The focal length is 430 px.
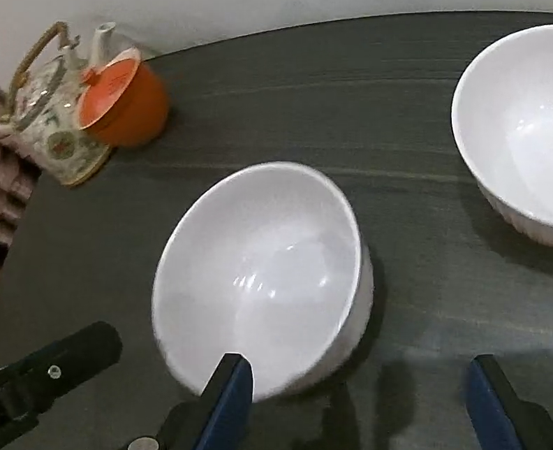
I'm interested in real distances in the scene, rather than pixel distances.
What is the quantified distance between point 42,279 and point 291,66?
337 mm

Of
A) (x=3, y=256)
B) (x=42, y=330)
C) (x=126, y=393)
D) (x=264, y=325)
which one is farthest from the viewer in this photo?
(x=3, y=256)

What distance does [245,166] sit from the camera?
12.48 inches

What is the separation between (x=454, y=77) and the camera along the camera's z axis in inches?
10.05

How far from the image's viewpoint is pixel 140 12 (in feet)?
1.339

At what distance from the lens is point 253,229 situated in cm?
24.9

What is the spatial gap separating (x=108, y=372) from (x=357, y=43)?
0.323m

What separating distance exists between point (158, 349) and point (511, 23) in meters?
0.342

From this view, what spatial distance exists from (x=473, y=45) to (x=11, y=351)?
54.2 cm

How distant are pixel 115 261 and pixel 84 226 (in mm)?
83

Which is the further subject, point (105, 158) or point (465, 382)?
point (105, 158)

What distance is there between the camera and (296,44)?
1.154 ft

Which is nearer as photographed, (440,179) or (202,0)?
(440,179)

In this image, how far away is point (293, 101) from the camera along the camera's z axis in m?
0.320

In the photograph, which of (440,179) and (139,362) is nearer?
(440,179)

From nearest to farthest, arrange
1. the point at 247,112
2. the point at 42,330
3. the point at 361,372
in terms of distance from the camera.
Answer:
the point at 361,372 → the point at 247,112 → the point at 42,330

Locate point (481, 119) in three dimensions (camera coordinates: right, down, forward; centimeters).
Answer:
(9.8, -5.3, 19.0)

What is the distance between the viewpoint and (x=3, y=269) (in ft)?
1.651

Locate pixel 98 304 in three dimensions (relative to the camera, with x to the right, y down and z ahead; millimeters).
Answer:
(-158, 65, 349)

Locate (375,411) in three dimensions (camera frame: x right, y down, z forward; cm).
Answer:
(4.7, 9.4, 19.9)

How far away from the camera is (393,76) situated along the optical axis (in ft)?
0.923

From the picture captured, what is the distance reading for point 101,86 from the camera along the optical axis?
0.358 m

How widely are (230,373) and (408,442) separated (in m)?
0.128
